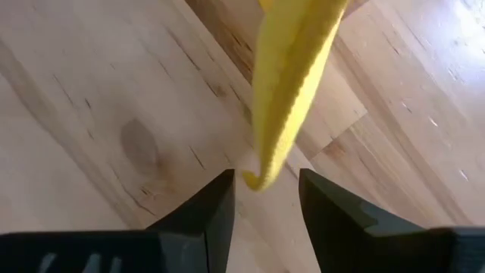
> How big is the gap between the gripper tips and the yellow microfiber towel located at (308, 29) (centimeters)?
Estimated at 6.3 centimeters.
